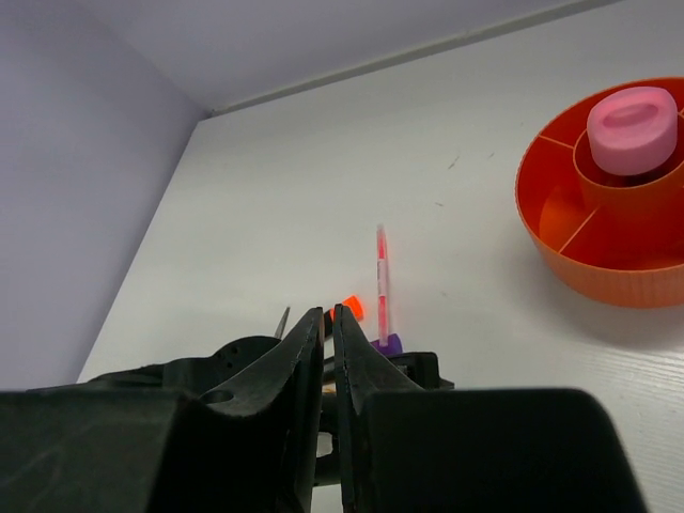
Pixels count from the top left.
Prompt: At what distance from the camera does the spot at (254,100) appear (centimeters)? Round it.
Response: 87 cm.

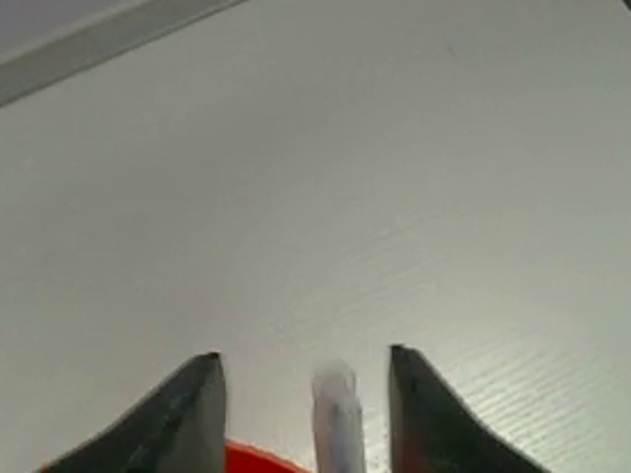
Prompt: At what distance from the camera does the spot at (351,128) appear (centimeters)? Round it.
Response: 40 cm.

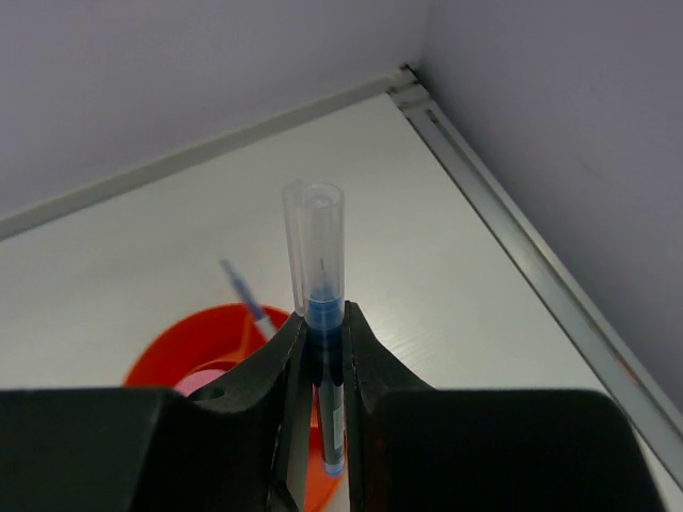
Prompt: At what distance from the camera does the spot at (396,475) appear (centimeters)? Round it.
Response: 3 cm.

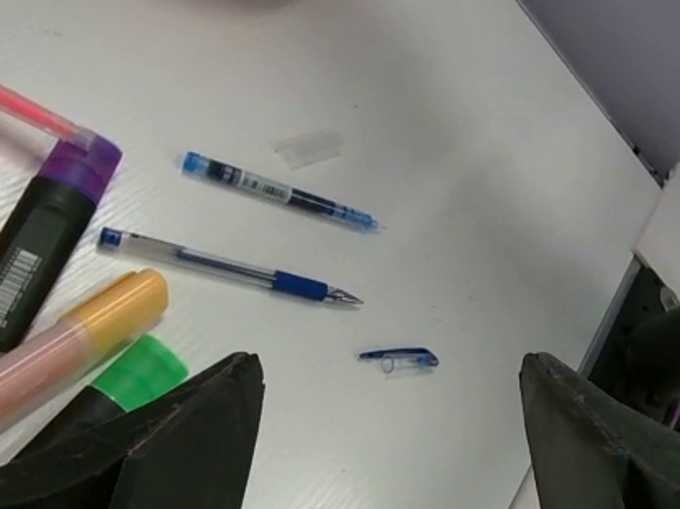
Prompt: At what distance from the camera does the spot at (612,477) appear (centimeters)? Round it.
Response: 8 cm.

